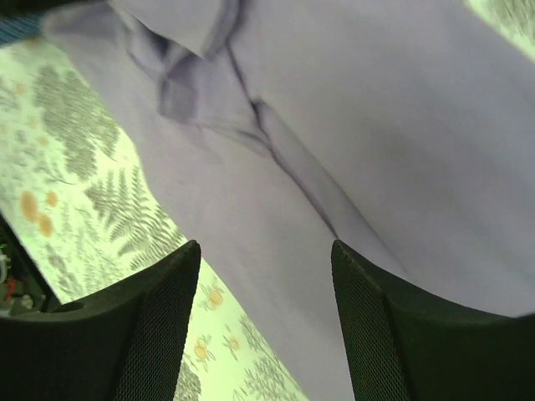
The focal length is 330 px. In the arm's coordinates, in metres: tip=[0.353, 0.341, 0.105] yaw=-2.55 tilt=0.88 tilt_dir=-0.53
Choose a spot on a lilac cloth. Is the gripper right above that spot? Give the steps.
Lilac cloth: at (369, 123)
Where the gripper would land: (325, 221)
Error right in the picture ≈ 0.028 m
Error up in the picture ≈ 0.065 m
Picture right, in the arm's axes = (cos(yaw), sin(yaw)) = (cos(-2.55), sin(-2.55)) = (-0.830, -0.558)
Picture up, in the arm's axes = (-sin(yaw), cos(yaw)) = (0.558, -0.830)
Move = error right · picture right + error up · picture up = 0.028 · (-0.830, -0.558) + 0.065 · (0.558, -0.830) = (0.013, -0.070) m
New position = tip + move = (0.353, 0.341) + (0.013, -0.070) = (0.366, 0.271) m
Distance to move = √(0.013² + (-0.070)²) = 0.071 m
Lined up (within 0.02 m)? 0.071 ≥ 0.02, so no
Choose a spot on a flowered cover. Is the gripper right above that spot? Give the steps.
Flowered cover: at (77, 202)
Where the gripper would land: (325, 221)
Error right in the picture ≈ -0.285 m
Error up in the picture ≈ 0.000 m
Picture right, in the arm's axes = (cos(yaw), sin(yaw)) = (cos(-2.55), sin(-2.55)) = (-0.830, -0.558)
Picture up, in the arm's axes = (-sin(yaw), cos(yaw)) = (0.558, -0.830)
Move = error right · picture right + error up · picture up = -0.285 · (-0.830, -0.558) + 0.000 · (0.558, -0.830) = (0.237, 0.159) m
New position = tip + move = (0.353, 0.341) + (0.237, 0.159) = (0.590, 0.500) m
Distance to move = √(0.237² + 0.159²) = 0.285 m
Lined up (within 0.02 m)? 0.285 ≥ 0.02, so no
